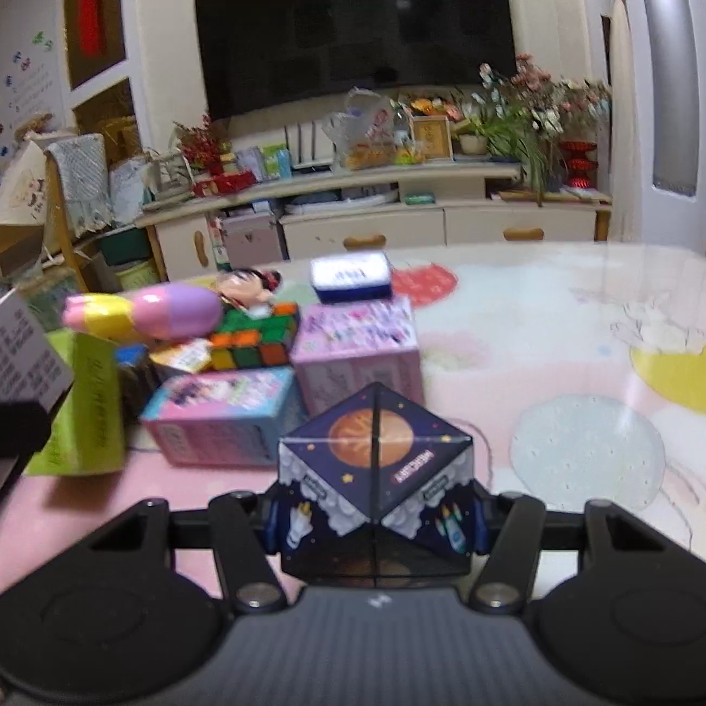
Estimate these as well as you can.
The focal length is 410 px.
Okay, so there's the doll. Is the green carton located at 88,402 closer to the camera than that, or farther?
closer
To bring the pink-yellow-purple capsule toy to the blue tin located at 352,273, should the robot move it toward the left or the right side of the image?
right
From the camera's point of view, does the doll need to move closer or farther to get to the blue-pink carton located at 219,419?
closer
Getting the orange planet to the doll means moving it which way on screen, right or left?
left
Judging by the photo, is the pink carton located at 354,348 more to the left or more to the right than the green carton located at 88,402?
right
